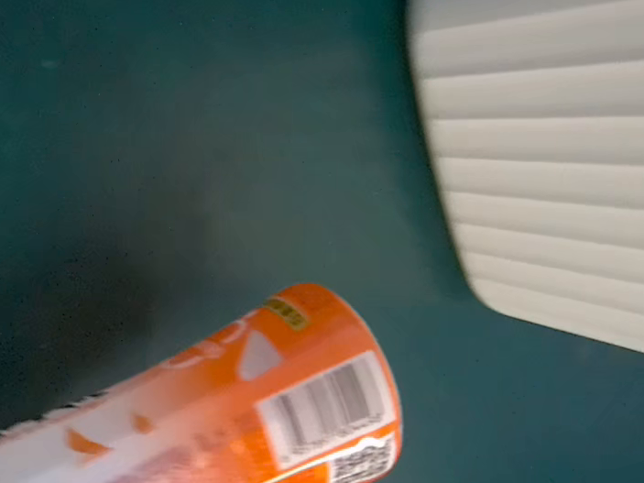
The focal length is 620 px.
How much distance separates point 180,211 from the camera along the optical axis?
220 mm

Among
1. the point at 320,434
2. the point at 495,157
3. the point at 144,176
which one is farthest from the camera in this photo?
the point at 495,157

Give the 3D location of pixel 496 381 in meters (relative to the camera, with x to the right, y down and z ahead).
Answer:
(0.098, 0.081, 0.402)

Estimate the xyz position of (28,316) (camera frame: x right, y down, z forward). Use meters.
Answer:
(-0.093, 0.022, 0.182)

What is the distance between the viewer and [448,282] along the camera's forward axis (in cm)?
34.5

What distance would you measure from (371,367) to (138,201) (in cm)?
9.4

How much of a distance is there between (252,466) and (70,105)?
0.116m

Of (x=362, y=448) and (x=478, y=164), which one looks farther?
(x=478, y=164)

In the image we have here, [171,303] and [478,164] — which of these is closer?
[171,303]

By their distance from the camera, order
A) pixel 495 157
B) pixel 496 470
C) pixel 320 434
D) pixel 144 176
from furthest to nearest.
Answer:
pixel 496 470
pixel 495 157
pixel 144 176
pixel 320 434

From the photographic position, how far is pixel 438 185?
0.298m

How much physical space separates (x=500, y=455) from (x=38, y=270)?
1.111ft

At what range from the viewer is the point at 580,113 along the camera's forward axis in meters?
0.240

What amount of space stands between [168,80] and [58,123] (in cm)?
4.2

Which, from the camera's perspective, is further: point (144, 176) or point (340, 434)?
point (144, 176)

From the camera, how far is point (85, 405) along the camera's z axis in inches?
5.95

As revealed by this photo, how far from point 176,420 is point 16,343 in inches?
2.75

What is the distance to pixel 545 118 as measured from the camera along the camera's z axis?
0.815ft

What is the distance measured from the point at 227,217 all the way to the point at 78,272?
63 millimetres

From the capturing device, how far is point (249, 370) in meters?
0.159

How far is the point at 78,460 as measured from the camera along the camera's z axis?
0.452 feet

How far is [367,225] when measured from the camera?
0.963ft

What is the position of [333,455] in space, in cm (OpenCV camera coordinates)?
(0.3, 5.3, 16.3)
